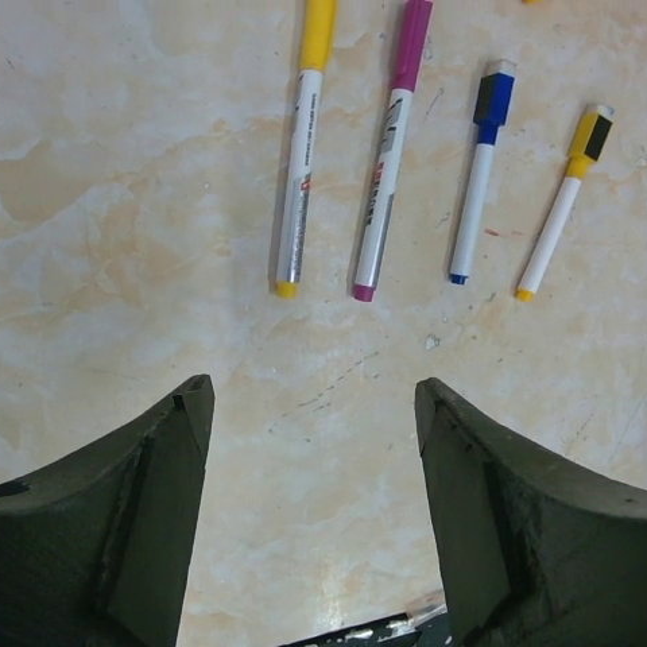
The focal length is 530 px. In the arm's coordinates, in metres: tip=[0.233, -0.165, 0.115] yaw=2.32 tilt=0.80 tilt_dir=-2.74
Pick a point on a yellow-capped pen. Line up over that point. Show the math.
Yellow-capped pen: at (592, 134)
Going straight down, the gripper lands at: (245, 339)
Offset right in the picture ≈ 0.187 m
Offset up in the picture ≈ 0.102 m
Picture right, in the arm's axes = (cos(yaw), sin(yaw)) = (cos(2.32), sin(2.32)) = (-0.681, 0.732)
Picture up, in the arm's axes = (-sin(yaw), cos(yaw)) = (-0.732, -0.681)
Move = offset right · picture right + offset up · picture up = 0.187 · (-0.681, 0.732) + 0.102 · (-0.732, -0.681) = (-0.202, 0.067) m
Target = tip + move = (0.233, -0.165) + (-0.202, 0.067) = (0.031, -0.098) m
Distance to move = √((-0.202)² + 0.067²) = 0.213 m
Lined up before the move (within 0.02 m)? 0.213 ≥ 0.02, so no
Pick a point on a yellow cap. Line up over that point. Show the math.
Yellow cap: at (310, 53)
Going straight down, the gripper lands at: (245, 339)
Offset right in the picture ≈ 0.027 m
Offset up in the picture ≈ 0.125 m
Picture right, in the arm's axes = (cos(yaw), sin(yaw)) = (cos(2.32), sin(2.32)) = (-0.681, 0.732)
Picture up, in the arm's axes = (-sin(yaw), cos(yaw)) = (-0.732, -0.681)
Move = offset right · picture right + offset up · picture up = 0.027 · (-0.681, 0.732) + 0.125 · (-0.732, -0.681) = (-0.110, -0.065) m
Target = tip + move = (0.233, -0.165) + (-0.110, -0.065) = (0.123, -0.230) m
Distance to move = √((-0.110)² + (-0.065)²) = 0.128 m
Lined up before the move (within 0.02 m)? 0.128 ≥ 0.02, so no
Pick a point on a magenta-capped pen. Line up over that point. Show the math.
Magenta-capped pen: at (382, 182)
Going straight down, the gripper lands at: (245, 339)
Offset right in the picture ≈ 0.064 m
Offset up in the picture ≈ 0.072 m
Picture right, in the arm's axes = (cos(yaw), sin(yaw)) = (cos(2.32), sin(2.32)) = (-0.681, 0.732)
Picture up, in the arm's axes = (-sin(yaw), cos(yaw)) = (-0.732, -0.681)
Move = offset right · picture right + offset up · picture up = 0.064 · (-0.681, 0.732) + 0.072 · (-0.732, -0.681) = (-0.096, -0.002) m
Target = tip + move = (0.233, -0.165) + (-0.096, -0.002) = (0.137, -0.167) m
Distance to move = √((-0.096)² + (-0.002)²) = 0.096 m
Lined up before the move (within 0.02 m)? 0.096 ≥ 0.02, so no
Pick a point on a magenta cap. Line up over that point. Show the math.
Magenta cap: at (406, 74)
Going straight down, the gripper lands at: (245, 339)
Offset right in the picture ≈ 0.073 m
Offset up in the picture ≈ 0.120 m
Picture right, in the arm's axes = (cos(yaw), sin(yaw)) = (cos(2.32), sin(2.32)) = (-0.681, 0.732)
Picture up, in the arm's axes = (-sin(yaw), cos(yaw)) = (-0.732, -0.681)
Move = offset right · picture right + offset up · picture up = 0.073 · (-0.681, 0.732) + 0.120 · (-0.732, -0.681) = (-0.138, -0.028) m
Target = tip + move = (0.233, -0.165) + (-0.138, -0.028) = (0.095, -0.193) m
Distance to move = √((-0.138)² + (-0.028)²) = 0.141 m
Lined up before the move (within 0.02 m)? 0.141 ≥ 0.02, so no
